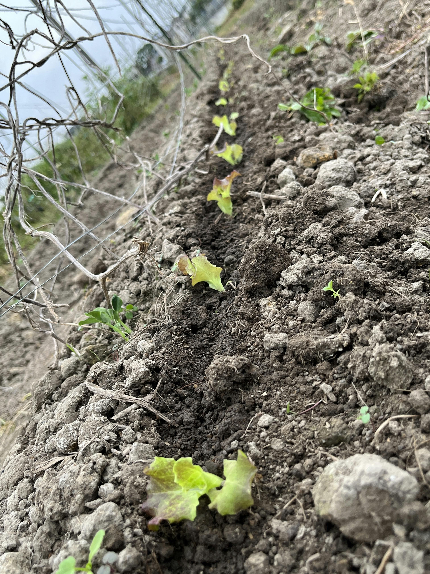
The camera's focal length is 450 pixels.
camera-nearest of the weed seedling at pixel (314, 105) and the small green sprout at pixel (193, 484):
small green sprout
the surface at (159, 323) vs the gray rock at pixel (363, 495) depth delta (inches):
9.9
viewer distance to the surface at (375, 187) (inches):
24.7
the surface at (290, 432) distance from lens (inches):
16.4
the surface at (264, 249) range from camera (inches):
22.2
